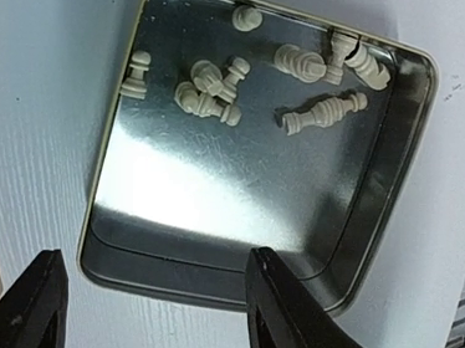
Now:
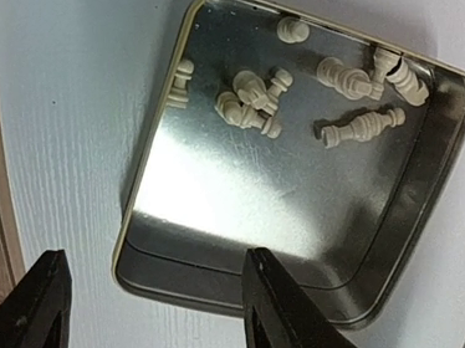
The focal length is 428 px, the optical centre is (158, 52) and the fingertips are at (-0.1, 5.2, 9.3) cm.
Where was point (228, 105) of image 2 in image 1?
[185, 94]
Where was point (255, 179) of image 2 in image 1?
[218, 169]
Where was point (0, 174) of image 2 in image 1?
out of view
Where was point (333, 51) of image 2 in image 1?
[290, 38]
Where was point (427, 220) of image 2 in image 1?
[394, 204]
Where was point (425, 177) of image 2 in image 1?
[392, 160]
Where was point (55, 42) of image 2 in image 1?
[17, 40]
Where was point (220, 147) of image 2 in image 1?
[181, 137]
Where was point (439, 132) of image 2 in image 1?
[403, 115]
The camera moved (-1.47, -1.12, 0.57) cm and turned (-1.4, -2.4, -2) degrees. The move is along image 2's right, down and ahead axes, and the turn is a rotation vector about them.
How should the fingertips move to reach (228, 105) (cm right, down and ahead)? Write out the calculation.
Match in image 1: (185, 94)
Lens distortion: small
Without the rotation = (185, 94) rotated by (1.4, 2.4, 2) degrees = (202, 85)
Shift in x = 202 - 228 = -26 px
Pixels from centre = 202 - 158 = 44 px
Depth = (focal length * move right - pixels from centre * move ahead) / shift = (428 * (-1.47) - 44 * 0.57) / (-26) = (-629.16 - 25.08) / (-26) = -654.24 / (-26) = 25.2 cm
Right of the camera = (x - centre x) * depth / focal length = (228 - 158) * 25.2 / 428 = 4.1 cm
Down from the camera = (y - centre y) * depth / focal length = (105 - 52) * 25.2 / 428 = 3.1 cm
Offset = (right, down, depth) - fingertips = (4.1, 3.1, 25.2) - (-0.1, 5.2, 9.3) = (4.2, -2.1, 15.9) cm
Would closing now pinch that exact spot? no
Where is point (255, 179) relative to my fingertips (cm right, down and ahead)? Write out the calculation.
Match in image 1: (218, 169)
Lens distortion: too large to triangulate
Estimated depth ≈ 26.8 cm
Right of the camera ≈ 6.3 cm
Down from the camera ≈ 8.3 cm
Offset = (right, down, depth) - fingertips = (6.3, 8.3, 26.8) - (-0.1, 5.2, 9.3) = (6.4, 3.1, 17.5) cm
Would closing now pinch that exact spot? no
